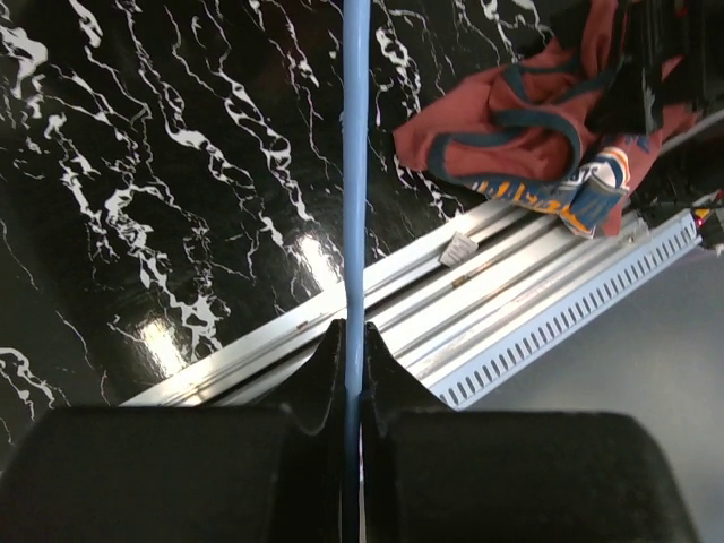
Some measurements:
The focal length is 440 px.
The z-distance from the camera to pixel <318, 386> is 3.7 inches.
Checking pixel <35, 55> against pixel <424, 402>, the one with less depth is pixel <424, 402>.
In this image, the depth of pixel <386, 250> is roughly 16.8 inches.
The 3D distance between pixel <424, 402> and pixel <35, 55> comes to 17.2 inches.
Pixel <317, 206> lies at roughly 16.2 inches from the camera.
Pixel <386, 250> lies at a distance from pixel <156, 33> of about 11.0 inches.
